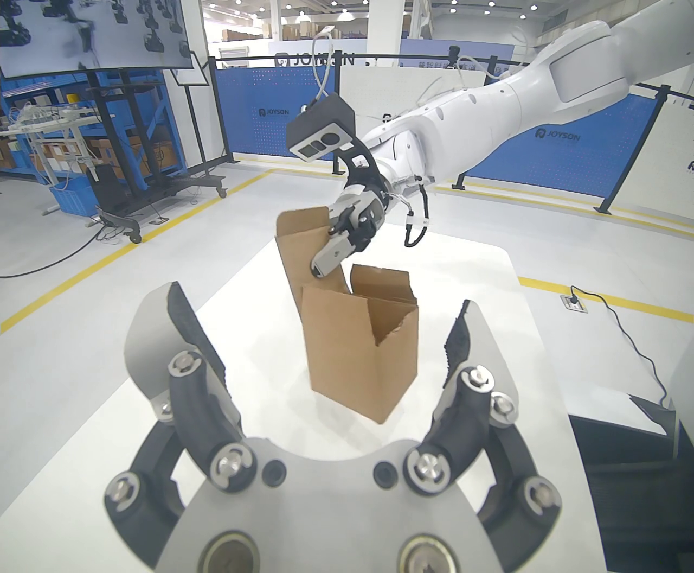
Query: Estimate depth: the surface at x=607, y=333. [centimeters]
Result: Approx. 124.5 cm.
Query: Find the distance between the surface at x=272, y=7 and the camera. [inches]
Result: Approx. 142.0 in.
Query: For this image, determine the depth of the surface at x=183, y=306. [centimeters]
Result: Approx. 9.9 cm.
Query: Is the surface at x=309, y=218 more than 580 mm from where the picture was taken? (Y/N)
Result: N.
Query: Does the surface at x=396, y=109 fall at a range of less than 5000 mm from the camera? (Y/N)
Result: Y.
